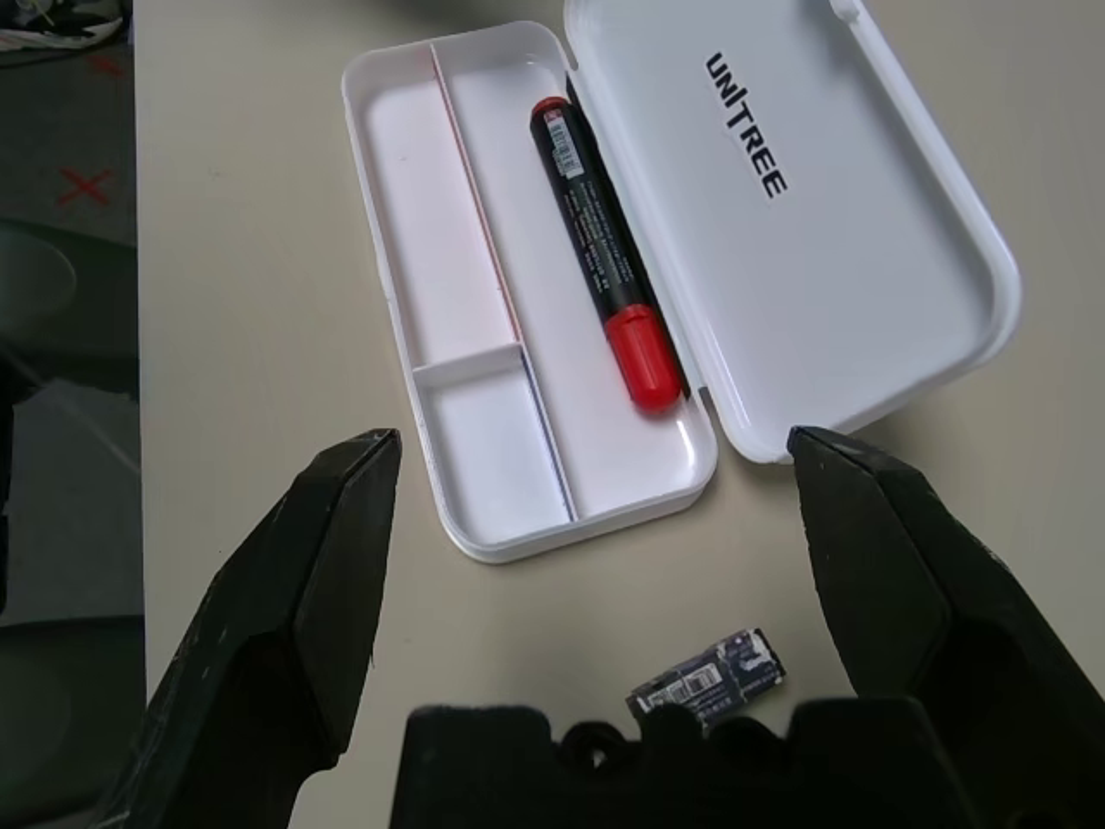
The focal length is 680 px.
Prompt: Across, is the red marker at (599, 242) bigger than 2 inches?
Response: No

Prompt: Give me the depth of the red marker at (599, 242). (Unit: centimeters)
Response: 22.9 centimeters

